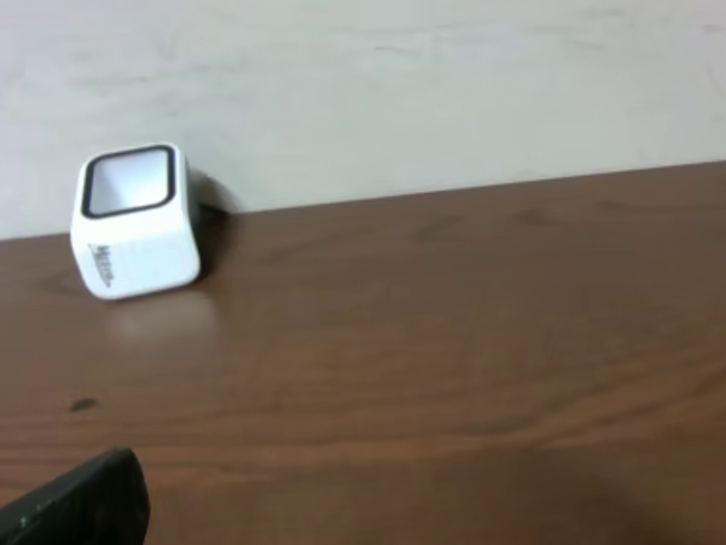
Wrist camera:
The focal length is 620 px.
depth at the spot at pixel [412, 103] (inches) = 22.4
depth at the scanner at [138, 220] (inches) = 19.5
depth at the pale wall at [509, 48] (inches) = 21.1
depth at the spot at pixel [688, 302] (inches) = 15.6
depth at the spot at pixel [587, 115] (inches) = 22.0
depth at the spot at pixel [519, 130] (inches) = 22.5
